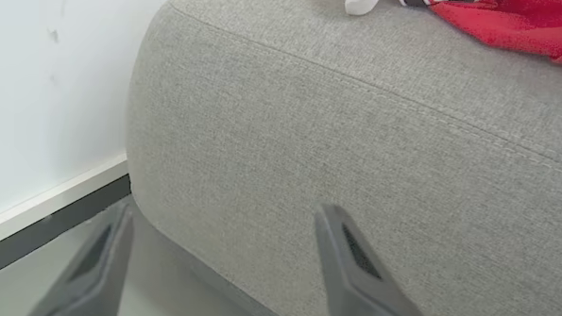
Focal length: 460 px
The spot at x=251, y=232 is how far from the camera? 14.4 inches.
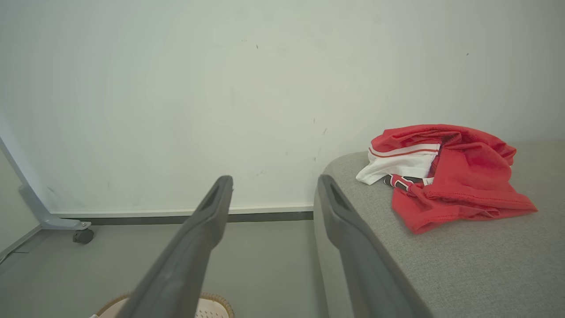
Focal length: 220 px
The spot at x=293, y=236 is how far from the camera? 29.8 inches.
